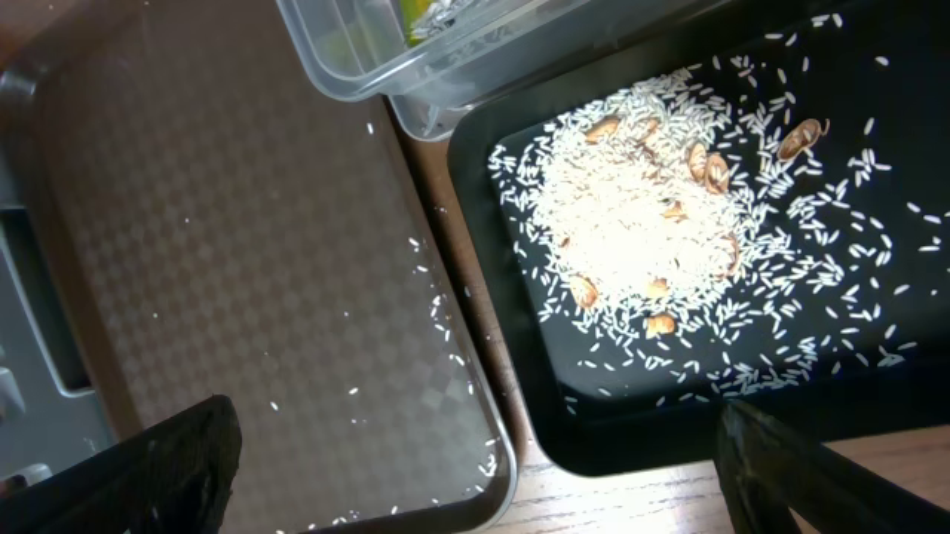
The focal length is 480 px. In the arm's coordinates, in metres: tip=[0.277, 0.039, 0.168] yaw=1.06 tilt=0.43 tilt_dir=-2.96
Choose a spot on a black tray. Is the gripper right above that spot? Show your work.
Black tray: pixel (625, 435)
Spot straight below the gripper: (565, 298)
Offset right in the picture ≈ 0.033 m
Offset up in the picture ≈ -0.072 m
Picture right, in the arm's axes = (cos(yaw), sin(yaw)) = (cos(1.06), sin(1.06)) = (0.489, 0.872)
Picture up, in the arm's axes = (-sin(yaw), cos(yaw)) = (-0.872, 0.489)
Move = offset right × picture right + offset up × picture up = 0.033 × (0.489, 0.872) + (-0.072) × (-0.872, 0.489) = (0.079, -0.006) m
New position = tip + move = (0.277, 0.039) + (0.079, -0.006) = (0.356, 0.033) m
Length of the move = √(0.079² + (-0.006)²) = 0.079 m
Lined up (within 0.02 m)? 0.079 ≥ 0.02, so no
